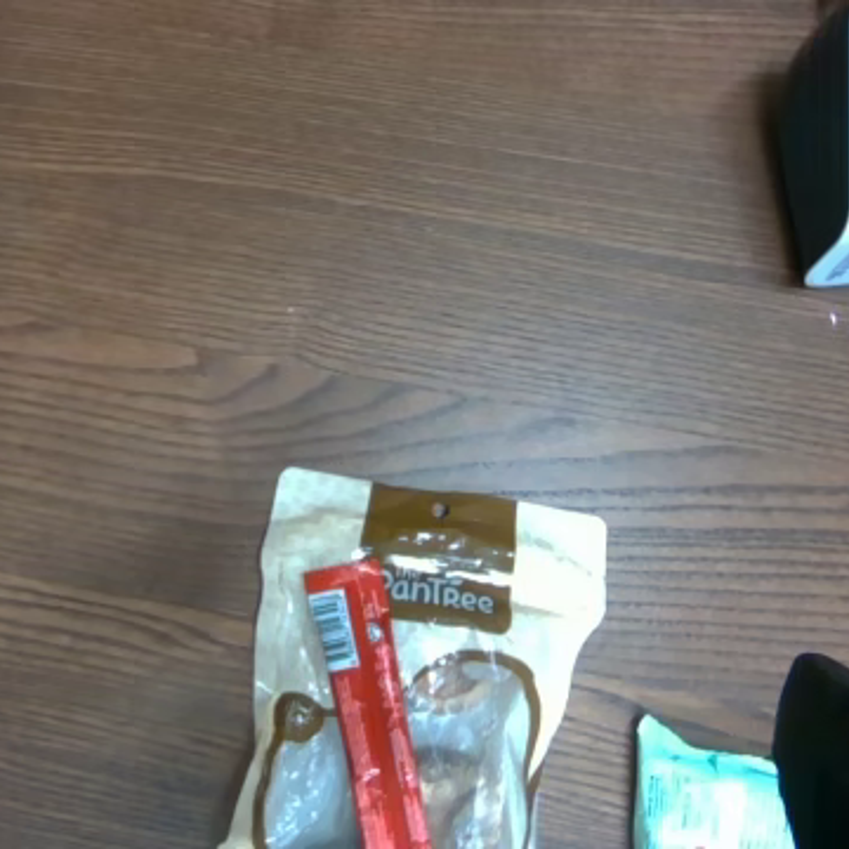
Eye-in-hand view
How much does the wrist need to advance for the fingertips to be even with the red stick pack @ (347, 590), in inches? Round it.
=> Looks like 8 inches.
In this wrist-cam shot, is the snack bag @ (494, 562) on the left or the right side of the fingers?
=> Looks like right.
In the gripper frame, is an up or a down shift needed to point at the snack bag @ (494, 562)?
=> The gripper should go down.
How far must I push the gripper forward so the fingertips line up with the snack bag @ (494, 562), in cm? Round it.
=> That'd be 21 centimeters.
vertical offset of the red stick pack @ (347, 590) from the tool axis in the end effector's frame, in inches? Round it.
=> Move the gripper 5 inches down.
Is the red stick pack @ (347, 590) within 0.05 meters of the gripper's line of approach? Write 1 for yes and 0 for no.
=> 0
